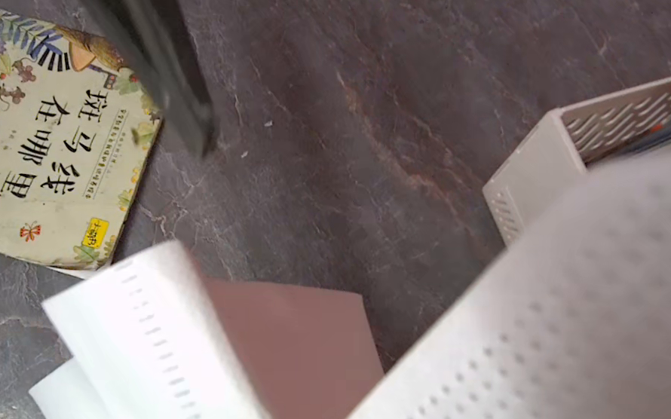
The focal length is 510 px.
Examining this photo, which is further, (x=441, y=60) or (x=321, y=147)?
(x=441, y=60)

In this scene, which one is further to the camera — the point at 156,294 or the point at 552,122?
the point at 552,122

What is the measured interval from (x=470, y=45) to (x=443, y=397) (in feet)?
1.30

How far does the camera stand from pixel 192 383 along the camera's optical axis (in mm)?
82

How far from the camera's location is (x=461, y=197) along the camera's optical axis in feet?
1.22

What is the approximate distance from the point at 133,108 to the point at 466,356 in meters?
0.35

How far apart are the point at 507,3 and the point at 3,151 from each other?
15.47 inches

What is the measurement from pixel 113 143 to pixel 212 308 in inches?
11.74

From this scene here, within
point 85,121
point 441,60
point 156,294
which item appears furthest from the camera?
point 441,60

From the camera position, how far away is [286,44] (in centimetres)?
40.3

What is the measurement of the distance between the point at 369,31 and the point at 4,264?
1.003 ft

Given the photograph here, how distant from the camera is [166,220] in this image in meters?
0.34

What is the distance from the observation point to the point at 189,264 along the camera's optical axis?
85 mm

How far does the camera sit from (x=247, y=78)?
0.39m

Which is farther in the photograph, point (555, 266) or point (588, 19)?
point (588, 19)

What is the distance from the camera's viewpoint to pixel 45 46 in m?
0.37

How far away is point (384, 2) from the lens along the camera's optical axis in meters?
0.43

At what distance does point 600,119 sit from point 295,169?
18.8 cm

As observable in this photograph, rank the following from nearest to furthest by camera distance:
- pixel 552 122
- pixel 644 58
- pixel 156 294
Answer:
1. pixel 156 294
2. pixel 552 122
3. pixel 644 58

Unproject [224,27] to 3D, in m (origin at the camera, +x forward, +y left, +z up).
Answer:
(0.401, 0.086, 0.125)

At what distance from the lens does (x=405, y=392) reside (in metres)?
0.07

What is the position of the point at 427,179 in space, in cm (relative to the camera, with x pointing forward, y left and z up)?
(37.5, -6.3, 1.7)

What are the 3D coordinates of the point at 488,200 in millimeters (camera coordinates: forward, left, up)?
(371, -104, 3)
